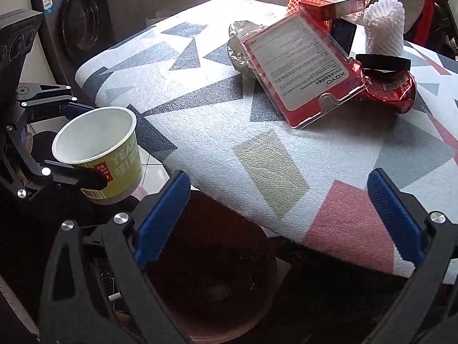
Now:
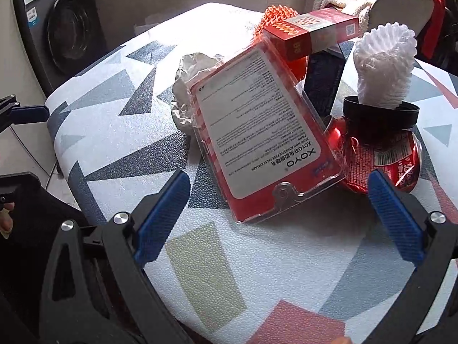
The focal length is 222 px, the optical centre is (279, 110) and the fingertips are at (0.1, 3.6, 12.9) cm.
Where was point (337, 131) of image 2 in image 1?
[357, 65]
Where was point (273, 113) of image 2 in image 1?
[313, 53]
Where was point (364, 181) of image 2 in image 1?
[378, 95]
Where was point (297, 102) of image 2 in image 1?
[330, 45]
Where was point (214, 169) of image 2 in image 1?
[270, 94]
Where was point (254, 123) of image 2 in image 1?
[299, 60]
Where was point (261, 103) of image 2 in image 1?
[303, 48]
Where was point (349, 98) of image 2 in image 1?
[359, 54]
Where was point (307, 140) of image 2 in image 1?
[339, 67]
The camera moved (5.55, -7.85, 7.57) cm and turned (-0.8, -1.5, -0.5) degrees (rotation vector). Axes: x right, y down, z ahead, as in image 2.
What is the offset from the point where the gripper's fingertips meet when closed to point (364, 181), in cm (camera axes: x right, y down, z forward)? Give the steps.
Same point in image 1: (378, 95)
Lens distortion: too large to triangulate
Depth by eye ≈ 16.6 cm
Right of the camera ≈ 6.9 cm
Down from the camera ≈ 5.8 cm
From the fingertips = (right, down, depth) - fingertips = (6.9, 5.8, 16.6) - (0.1, 3.6, 12.9) = (6.8, 2.2, 3.7) cm
Between the fingers? no
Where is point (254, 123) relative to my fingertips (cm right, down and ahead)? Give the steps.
Same point in image 1: (299, 60)
Lens distortion: small
Corrected for the turn = (299, 60) rotated by (0.8, 1.5, 0.5) degrees = (305, 57)
Shift in y = 57 - 123 = -66 px
Pixels from centre = 57 - 110 = -53 px
Depth = (focal length * move down - pixels from centre * move ahead) / shift = (222 * (-7.85) - (-53) * 7.57) / (-66) = (-1742.7 - (-401.21)) / (-66) = -1341.49 / (-66) = 20.3 cm
Right of the camera = (x - centre x) * depth / focal length = (254 - 279) * 20.3 / 222 = -2.3 cm
Down from the camera = (y - centre y) * depth / focal length = (123 - 110) * 20.3 / 222 = 1.2 cm
From the fingertips = (right, down, depth) - fingertips = (-2.3, 1.2, 20.3) - (0.1, 3.6, 12.9) = (-2.4, -2.4, 7.4) cm
Between the fingers? no
